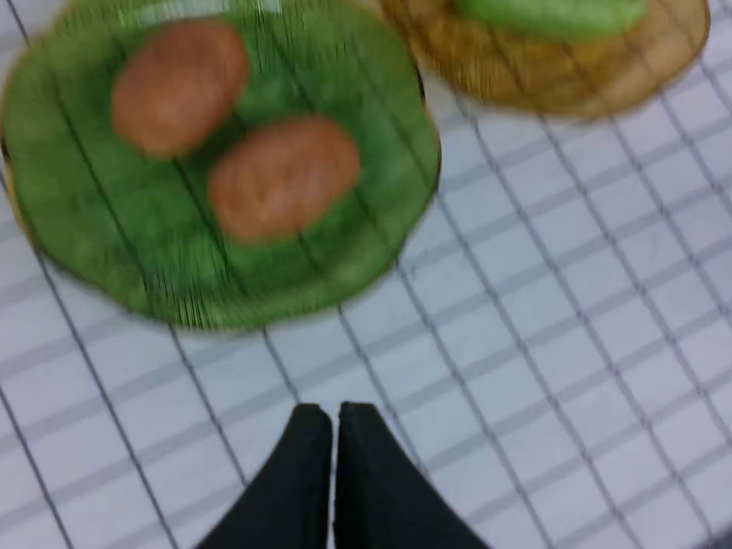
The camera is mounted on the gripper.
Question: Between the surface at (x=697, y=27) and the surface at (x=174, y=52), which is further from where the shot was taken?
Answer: the surface at (x=697, y=27)

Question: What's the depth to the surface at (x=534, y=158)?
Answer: 47.6 centimeters

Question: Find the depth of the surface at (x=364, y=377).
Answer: 40.8 centimeters

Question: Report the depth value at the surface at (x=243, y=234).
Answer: 36.4 centimeters

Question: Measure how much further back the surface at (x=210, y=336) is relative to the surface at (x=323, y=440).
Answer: 28.7 centimeters

